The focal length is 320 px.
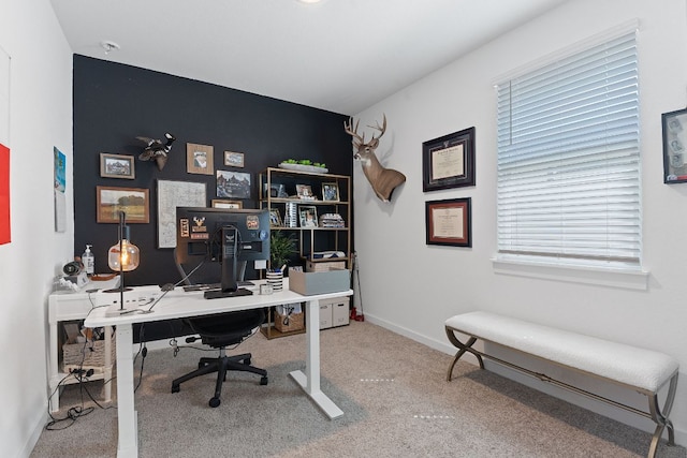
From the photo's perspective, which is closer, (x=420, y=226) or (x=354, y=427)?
(x=354, y=427)

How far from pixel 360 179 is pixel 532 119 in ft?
7.45

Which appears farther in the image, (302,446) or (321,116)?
(321,116)

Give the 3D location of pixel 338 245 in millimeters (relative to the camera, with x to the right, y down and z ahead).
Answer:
(-66, 220, 4438)

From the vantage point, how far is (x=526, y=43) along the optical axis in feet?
8.03

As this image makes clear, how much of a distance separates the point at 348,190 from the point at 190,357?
2624 millimetres

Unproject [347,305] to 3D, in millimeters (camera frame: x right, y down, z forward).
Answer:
(46, 939, 3994)

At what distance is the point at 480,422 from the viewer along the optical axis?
200 centimetres

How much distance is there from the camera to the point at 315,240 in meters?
4.27

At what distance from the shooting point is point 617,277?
198cm

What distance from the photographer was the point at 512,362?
2514mm

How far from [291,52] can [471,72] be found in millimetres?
1598

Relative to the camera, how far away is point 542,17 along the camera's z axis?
7.69ft

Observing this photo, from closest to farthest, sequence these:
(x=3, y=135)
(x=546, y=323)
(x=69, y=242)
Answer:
(x=3, y=135) < (x=546, y=323) < (x=69, y=242)

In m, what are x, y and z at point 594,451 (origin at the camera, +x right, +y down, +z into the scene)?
(1.34, 1.18, 1.73)

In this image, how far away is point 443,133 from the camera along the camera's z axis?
10.3 feet

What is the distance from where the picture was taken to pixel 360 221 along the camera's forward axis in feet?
14.3

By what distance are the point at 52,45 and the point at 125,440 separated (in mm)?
2645

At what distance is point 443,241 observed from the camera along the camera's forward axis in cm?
312

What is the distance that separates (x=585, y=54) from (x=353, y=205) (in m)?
2.87

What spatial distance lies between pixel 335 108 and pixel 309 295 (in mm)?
2938

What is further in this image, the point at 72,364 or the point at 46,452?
the point at 72,364

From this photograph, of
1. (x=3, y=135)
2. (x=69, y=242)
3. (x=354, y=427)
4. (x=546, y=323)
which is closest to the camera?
(x=3, y=135)
